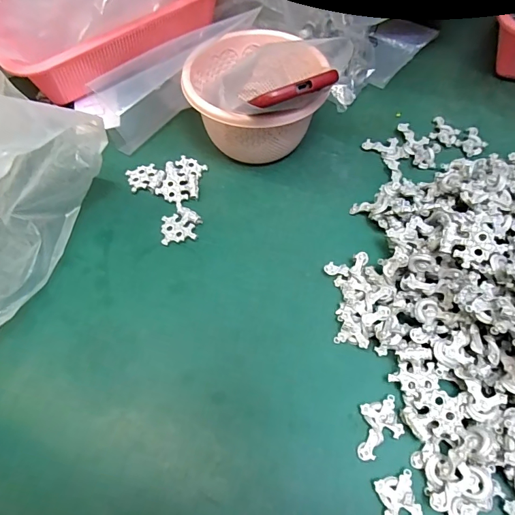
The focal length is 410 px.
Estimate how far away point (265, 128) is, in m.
0.38
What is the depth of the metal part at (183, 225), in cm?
41.4
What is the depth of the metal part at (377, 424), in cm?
31.1
